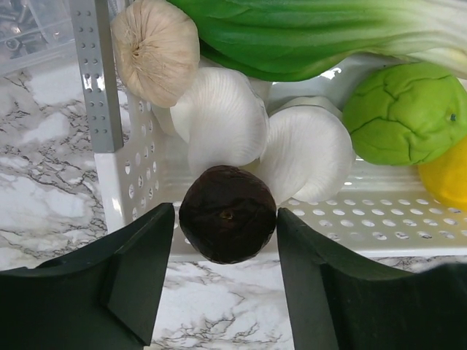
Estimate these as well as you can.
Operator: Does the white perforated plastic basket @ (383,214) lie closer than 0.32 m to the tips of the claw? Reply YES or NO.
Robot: YES.
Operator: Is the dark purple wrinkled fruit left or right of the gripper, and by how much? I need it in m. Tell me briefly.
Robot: Probably 0.003 m to the right.
